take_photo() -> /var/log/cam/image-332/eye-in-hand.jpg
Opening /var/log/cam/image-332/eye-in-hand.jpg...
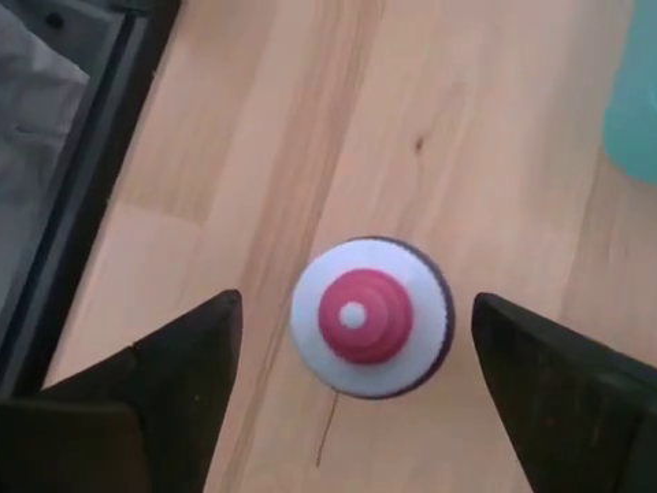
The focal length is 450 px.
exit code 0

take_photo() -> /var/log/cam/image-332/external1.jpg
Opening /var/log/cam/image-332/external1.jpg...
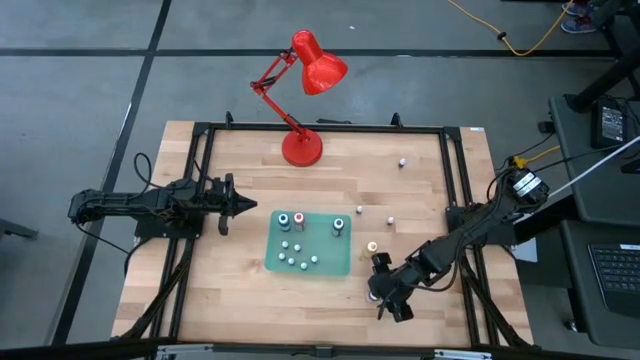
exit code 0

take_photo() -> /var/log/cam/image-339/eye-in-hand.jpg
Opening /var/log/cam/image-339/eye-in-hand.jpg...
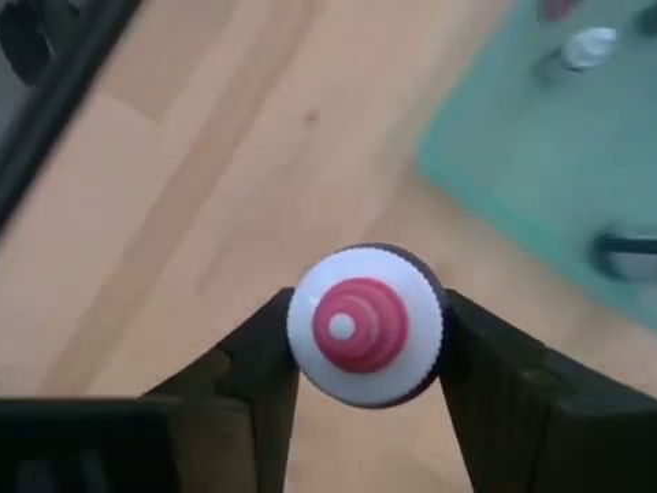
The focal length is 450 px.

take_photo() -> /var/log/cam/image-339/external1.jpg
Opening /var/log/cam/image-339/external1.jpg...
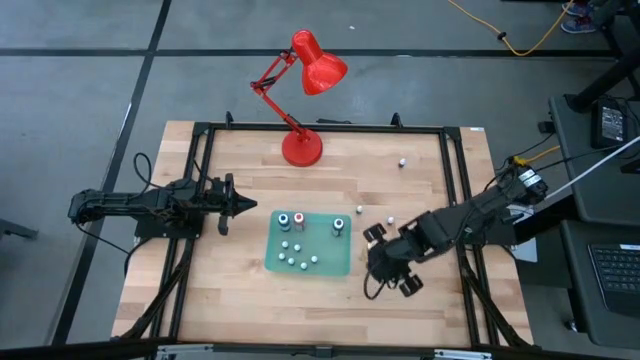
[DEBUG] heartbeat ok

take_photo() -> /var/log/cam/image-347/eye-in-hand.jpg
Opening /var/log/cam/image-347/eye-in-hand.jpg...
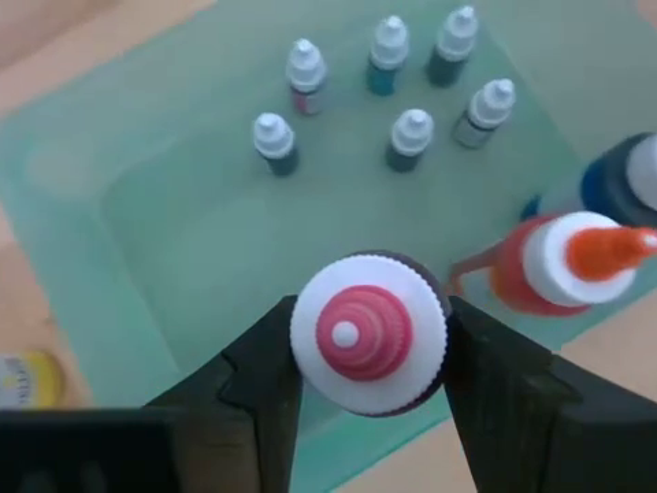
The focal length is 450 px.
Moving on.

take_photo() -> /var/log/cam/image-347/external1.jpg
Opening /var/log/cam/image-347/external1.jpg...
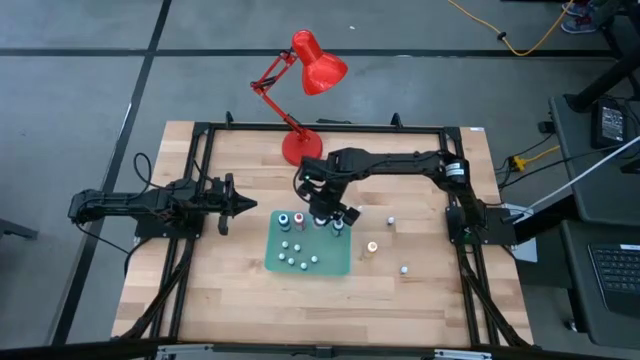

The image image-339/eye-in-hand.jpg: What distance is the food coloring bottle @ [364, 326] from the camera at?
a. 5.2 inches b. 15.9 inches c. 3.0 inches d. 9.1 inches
c.
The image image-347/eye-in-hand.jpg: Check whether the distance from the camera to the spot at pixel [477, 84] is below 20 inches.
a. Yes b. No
a.
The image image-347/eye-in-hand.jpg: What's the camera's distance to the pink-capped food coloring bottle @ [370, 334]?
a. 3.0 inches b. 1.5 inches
a.
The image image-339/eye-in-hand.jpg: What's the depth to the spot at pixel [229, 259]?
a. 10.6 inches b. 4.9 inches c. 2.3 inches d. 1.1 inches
a.
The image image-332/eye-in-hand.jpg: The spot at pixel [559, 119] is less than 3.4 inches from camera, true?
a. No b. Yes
a.
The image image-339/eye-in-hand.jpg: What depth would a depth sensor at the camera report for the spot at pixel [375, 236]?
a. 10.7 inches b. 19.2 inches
a.
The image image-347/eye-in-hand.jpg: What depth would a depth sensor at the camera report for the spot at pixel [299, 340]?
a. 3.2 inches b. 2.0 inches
a.
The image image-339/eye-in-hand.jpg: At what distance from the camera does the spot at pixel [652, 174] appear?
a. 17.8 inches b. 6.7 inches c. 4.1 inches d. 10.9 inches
d.
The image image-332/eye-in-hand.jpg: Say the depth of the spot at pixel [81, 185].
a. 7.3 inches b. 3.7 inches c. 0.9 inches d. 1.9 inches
a.
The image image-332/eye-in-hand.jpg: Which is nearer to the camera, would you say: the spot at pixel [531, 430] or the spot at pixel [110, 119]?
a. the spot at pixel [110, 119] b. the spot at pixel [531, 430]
b.
